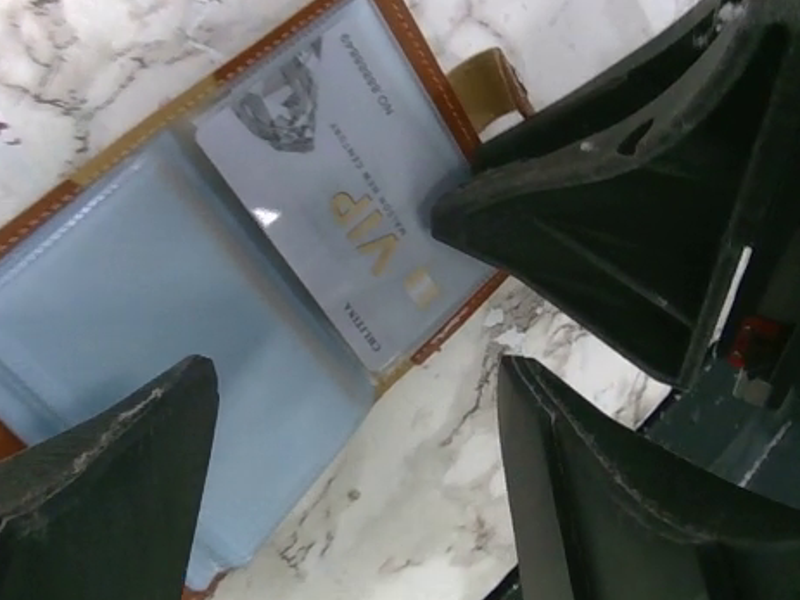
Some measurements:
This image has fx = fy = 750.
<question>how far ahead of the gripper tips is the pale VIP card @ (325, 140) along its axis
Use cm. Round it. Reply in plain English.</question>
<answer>Along where the gripper points, the separation between its tips and the pale VIP card @ (325, 140) is 7 cm.</answer>
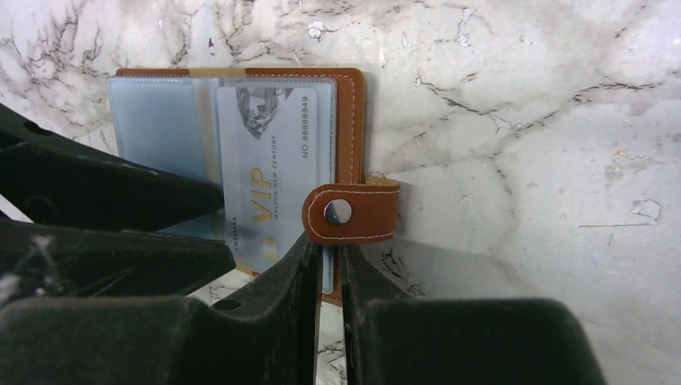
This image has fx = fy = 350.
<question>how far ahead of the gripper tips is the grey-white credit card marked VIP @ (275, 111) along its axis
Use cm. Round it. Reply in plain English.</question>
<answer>Along where the gripper points, the separation between its tips and the grey-white credit card marked VIP @ (275, 111) is 4 cm.</answer>
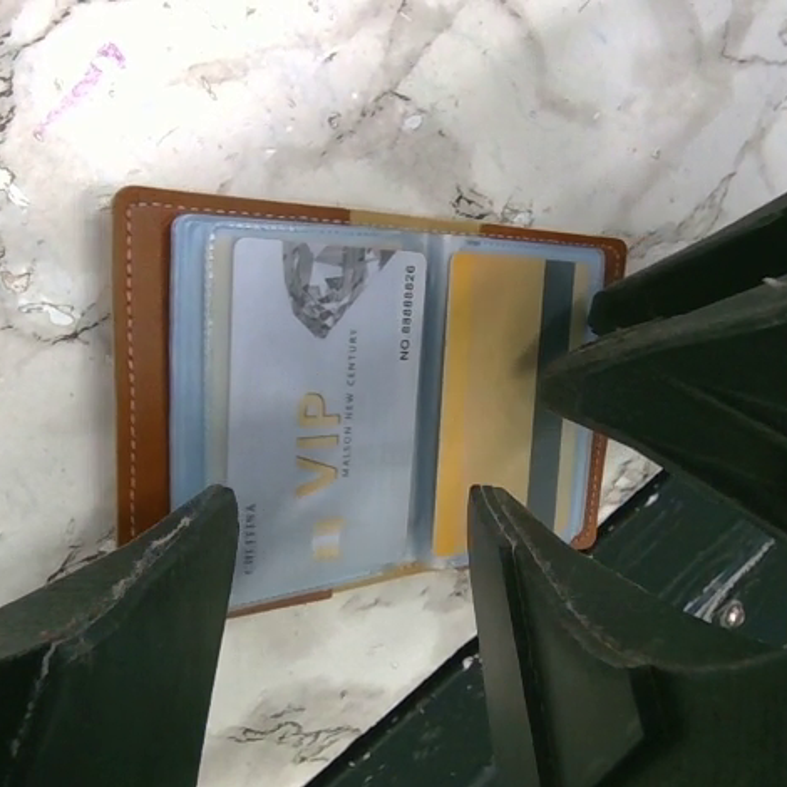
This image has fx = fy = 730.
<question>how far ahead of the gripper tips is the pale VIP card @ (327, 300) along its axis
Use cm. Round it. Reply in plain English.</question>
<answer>Along where the gripper points, the separation between its tips and the pale VIP card @ (327, 300) is 5 cm.</answer>
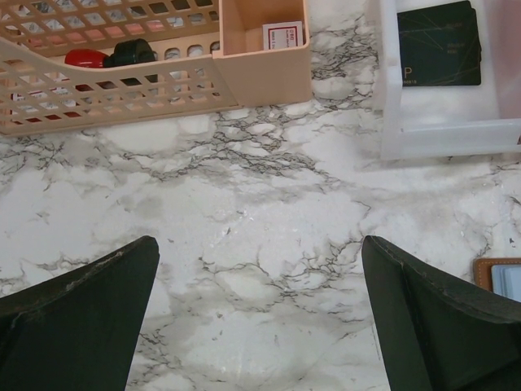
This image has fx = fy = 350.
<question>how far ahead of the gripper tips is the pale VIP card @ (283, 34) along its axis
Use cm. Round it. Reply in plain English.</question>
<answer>Along where the gripper points, the separation between its tips and the pale VIP card @ (283, 34) is 24 cm.</answer>
